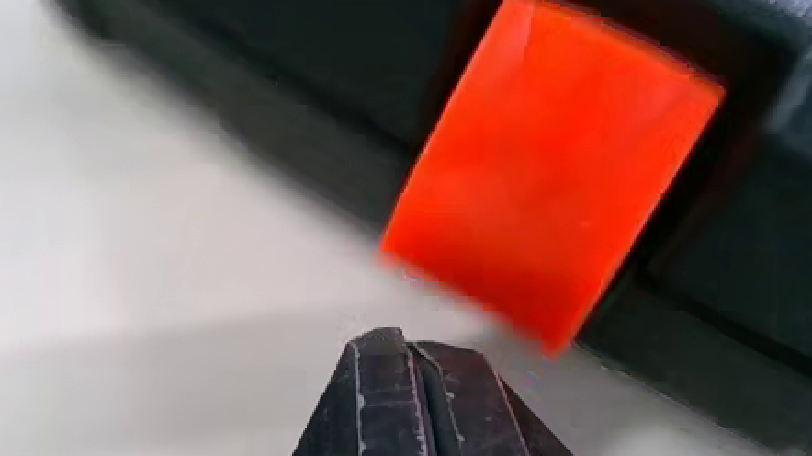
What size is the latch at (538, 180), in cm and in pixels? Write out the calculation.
Actual size: about 3.7 cm
Opposite edges: (471, 298), (625, 28)
Size in the image = sqrt((625 - 471)^2 + (298 - 28)^2) = 311 px
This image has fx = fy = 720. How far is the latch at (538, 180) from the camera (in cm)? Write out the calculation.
Distance from the camera = focal length * actual size / size in the image = 720 * 3.7 / 311 = 8.6 cm
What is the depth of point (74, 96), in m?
0.170
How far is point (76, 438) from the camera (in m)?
0.133
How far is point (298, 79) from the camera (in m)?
0.124
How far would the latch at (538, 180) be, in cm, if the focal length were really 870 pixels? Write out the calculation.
Distance from the camera = focal length * actual size / size in the image = 870 * 3.7 / 311 = 10.4 cm
